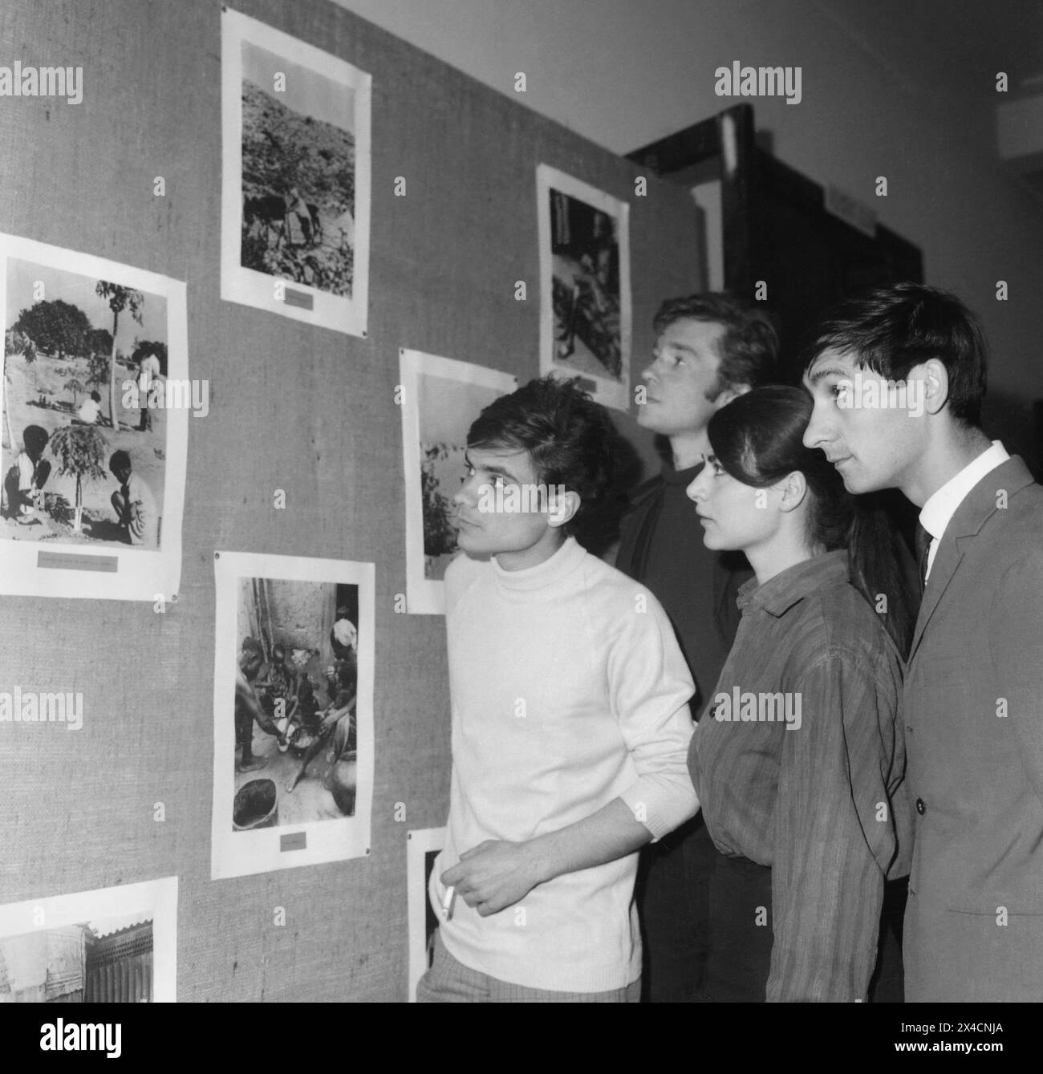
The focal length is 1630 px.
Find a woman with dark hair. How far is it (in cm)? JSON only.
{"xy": [799, 713], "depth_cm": 193.9}
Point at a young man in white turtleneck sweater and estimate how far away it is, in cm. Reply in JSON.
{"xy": [550, 722], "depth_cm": 210.7}
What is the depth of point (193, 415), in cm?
199.5
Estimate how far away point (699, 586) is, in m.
2.31
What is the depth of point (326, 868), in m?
2.10
